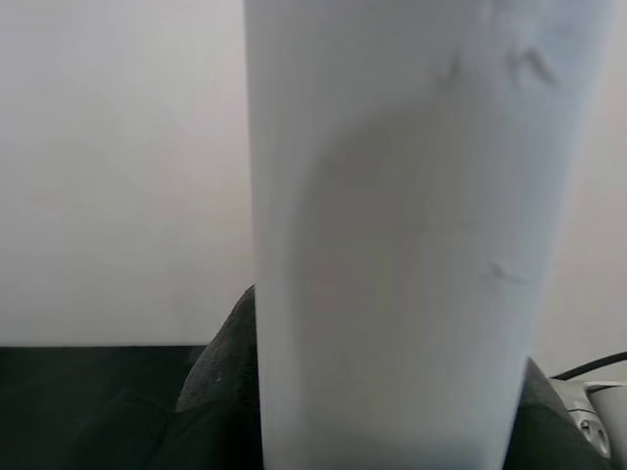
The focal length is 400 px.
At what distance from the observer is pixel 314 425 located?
6.3cm

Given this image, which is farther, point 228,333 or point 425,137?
point 228,333

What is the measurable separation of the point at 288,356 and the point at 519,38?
0.320 feet

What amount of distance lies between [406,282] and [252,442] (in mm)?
36

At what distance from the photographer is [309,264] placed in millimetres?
58

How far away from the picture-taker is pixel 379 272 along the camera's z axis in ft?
0.183

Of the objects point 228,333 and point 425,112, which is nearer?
point 425,112

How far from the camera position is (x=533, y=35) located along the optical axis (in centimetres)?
11.1

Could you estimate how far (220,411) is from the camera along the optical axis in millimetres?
62

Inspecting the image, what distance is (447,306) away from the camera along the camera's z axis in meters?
0.057

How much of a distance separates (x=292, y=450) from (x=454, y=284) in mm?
38

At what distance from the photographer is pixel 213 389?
65 millimetres

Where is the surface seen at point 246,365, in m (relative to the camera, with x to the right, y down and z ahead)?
(-0.012, 0.023, 0.069)

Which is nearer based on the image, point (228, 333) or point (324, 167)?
point (324, 167)

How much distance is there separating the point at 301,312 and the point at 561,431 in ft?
0.153

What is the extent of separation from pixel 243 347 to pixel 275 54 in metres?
0.050

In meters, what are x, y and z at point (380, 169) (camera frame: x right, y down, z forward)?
(0.008, -0.008, 0.052)

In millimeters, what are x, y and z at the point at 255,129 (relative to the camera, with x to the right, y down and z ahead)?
(-10, -16, 62)

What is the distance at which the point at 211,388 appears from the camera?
0.214 ft

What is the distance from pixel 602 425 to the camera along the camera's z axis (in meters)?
0.232

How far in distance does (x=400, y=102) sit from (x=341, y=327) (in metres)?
0.032
